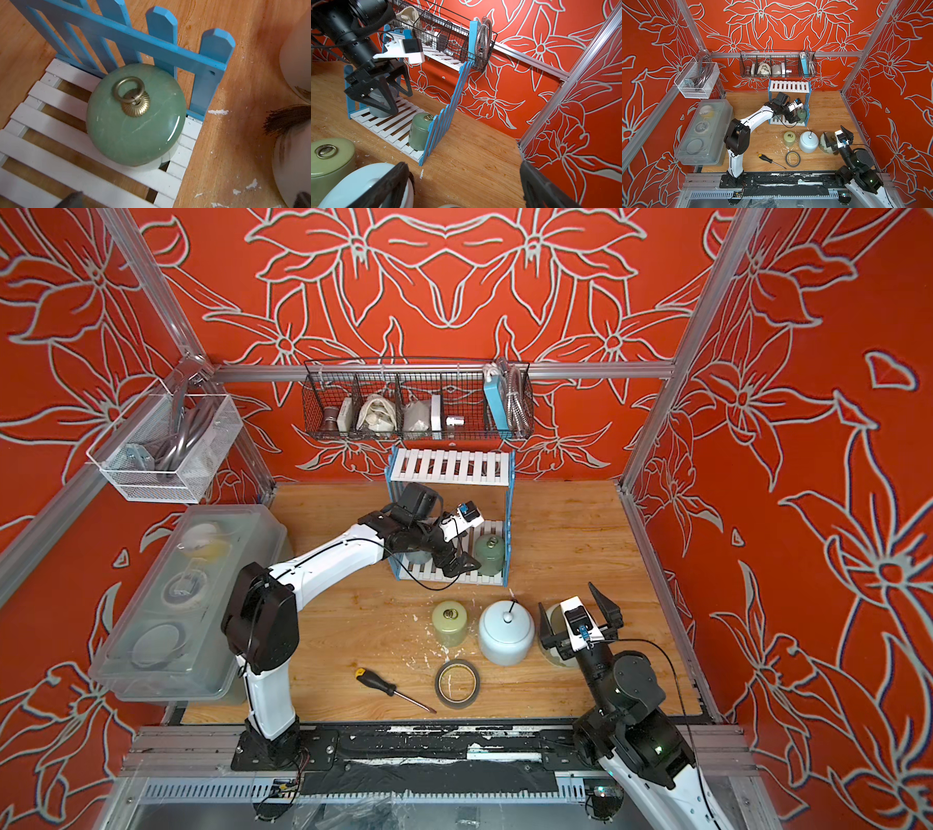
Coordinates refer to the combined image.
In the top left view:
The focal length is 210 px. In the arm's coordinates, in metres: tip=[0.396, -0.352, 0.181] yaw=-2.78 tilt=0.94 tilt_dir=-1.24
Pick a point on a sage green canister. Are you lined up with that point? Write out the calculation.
Sage green canister: at (135, 115)
Going straight down, the gripper lands at: (180, 200)
Error right in the picture ~ -0.036 m
Error up in the picture ~ 0.054 m
Picture right, in the arm's axes = (cos(yaw), sin(yaw)) = (cos(-2.78), sin(-2.78)) = (-0.935, -0.354)
Picture up, in the arm's axes = (-sin(yaw), cos(yaw)) = (0.354, -0.935)
Move = error right * picture right + error up * picture up = -0.036 * (-0.935, -0.354) + 0.054 * (0.354, -0.935) = (0.053, -0.038) m
Goal = tip + move = (0.396, -0.352) + (0.053, -0.038) = (0.449, -0.390) m
Distance to move = sqrt(0.053**2 + (-0.038)**2) = 0.065 m
Lined up (within 0.02 m)? 0.065 >= 0.02, so no
